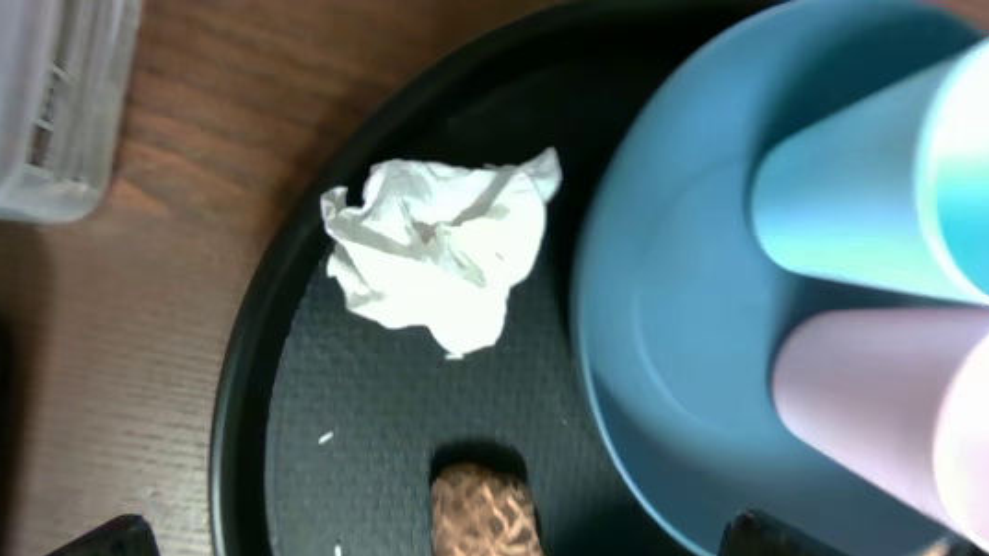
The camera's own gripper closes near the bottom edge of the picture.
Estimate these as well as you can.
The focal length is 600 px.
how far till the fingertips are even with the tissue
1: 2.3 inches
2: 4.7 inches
2
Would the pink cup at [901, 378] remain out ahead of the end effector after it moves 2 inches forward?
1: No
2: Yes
2
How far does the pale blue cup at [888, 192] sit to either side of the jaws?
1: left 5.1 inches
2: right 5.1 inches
2
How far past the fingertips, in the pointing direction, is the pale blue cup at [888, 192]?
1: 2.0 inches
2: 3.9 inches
2
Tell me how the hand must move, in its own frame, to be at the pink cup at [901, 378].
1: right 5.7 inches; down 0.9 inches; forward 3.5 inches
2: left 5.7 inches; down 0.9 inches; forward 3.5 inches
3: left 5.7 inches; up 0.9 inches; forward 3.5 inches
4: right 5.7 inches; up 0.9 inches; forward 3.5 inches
1
